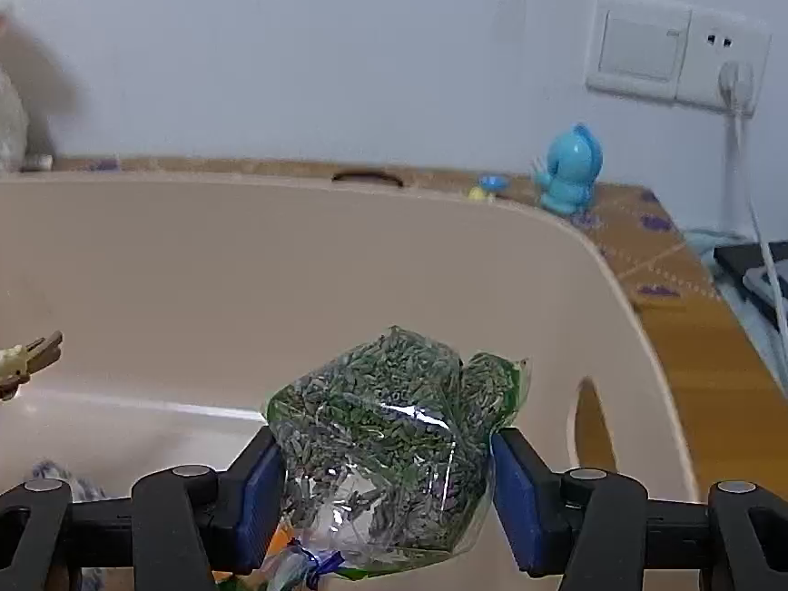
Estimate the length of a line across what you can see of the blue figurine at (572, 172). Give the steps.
Actual span: about 4.6 cm
Opposite edges: (548, 153), (592, 189)
Span in pixels = sqrt((592 - 548)^2 + (189 - 153)^2) = 57 px
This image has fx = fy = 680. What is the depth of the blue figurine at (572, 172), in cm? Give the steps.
Distance = focal length * actual span / span in pixels = 680 * 4.6 / 57 = 54.9 cm
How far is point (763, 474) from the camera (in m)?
0.29
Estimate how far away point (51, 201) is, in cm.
26.2
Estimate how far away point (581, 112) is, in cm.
57.3
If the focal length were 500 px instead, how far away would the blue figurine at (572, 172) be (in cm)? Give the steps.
Distance = focal length * actual span / span in pixels = 500 * 4.6 / 57 = 40.4 cm
